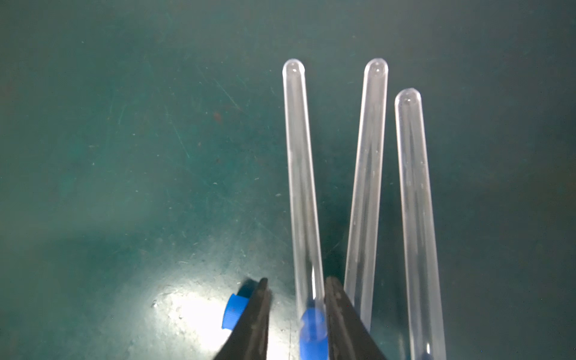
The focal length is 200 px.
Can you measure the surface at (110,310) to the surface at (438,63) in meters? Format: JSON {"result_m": 0.259}
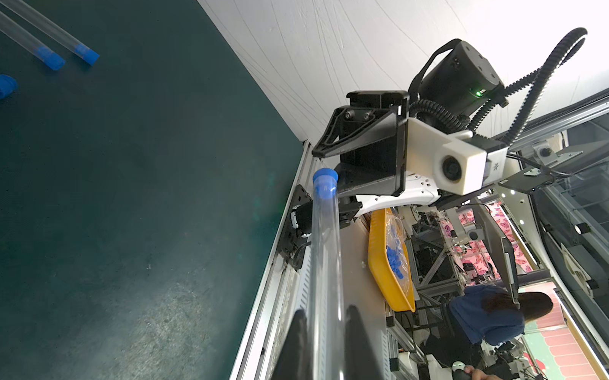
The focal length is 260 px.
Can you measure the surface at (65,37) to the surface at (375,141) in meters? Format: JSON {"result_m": 0.382}
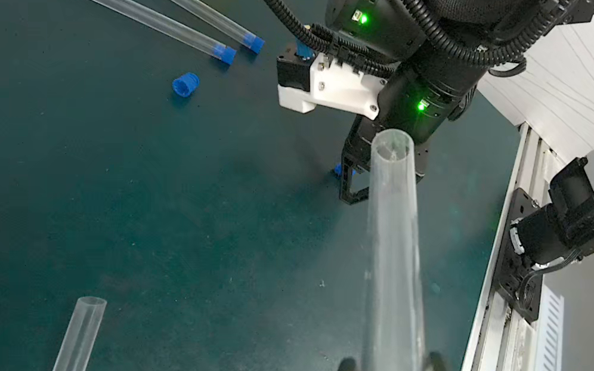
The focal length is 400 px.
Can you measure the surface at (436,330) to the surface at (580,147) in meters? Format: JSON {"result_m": 0.540}
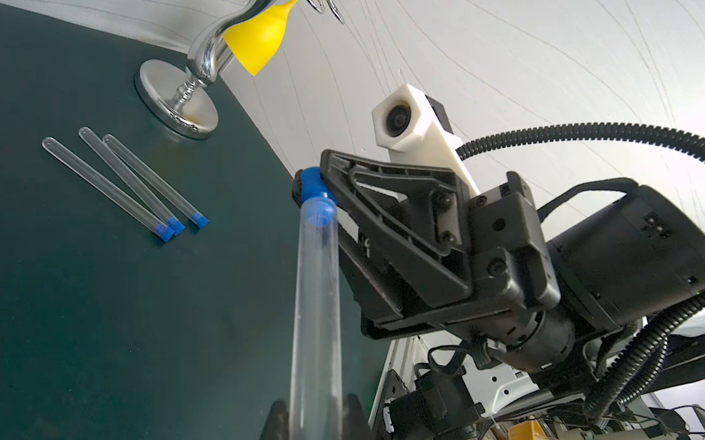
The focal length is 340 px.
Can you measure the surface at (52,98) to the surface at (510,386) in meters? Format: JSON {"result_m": 0.671}
